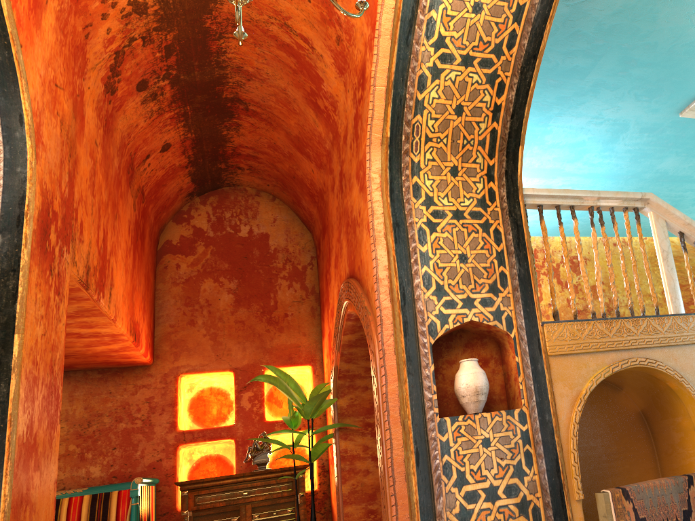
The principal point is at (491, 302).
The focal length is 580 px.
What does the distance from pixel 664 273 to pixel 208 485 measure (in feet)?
17.9

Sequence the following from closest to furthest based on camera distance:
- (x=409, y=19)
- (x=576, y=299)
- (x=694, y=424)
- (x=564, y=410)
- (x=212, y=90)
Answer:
(x=409, y=19) → (x=564, y=410) → (x=694, y=424) → (x=212, y=90) → (x=576, y=299)

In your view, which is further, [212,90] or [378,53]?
[212,90]

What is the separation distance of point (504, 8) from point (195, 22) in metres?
3.08

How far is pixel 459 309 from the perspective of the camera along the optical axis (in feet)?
13.6

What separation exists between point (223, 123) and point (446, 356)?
179 inches

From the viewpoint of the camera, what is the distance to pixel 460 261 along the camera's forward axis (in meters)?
4.26

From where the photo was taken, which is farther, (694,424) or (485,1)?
(694,424)

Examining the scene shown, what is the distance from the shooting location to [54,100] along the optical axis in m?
3.78

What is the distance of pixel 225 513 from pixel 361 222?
13.1ft

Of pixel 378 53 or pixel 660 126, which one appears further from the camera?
pixel 660 126

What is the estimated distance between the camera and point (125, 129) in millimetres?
5554

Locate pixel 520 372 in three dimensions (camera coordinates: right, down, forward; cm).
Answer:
(25, 51, 418)

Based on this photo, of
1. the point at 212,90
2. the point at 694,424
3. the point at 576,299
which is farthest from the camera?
the point at 576,299

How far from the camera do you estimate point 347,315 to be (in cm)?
589

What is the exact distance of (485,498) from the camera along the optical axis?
3.84 m

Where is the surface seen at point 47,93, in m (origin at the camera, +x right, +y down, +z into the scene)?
(-2.80, -1.31, 3.64)

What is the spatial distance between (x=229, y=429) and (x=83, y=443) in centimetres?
156

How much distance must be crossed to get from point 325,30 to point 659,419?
4.53 m

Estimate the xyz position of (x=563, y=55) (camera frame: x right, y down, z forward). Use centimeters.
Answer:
(66, -223, 523)

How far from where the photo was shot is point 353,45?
4.79 metres

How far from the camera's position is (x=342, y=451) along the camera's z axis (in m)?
6.59

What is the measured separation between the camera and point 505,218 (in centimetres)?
451
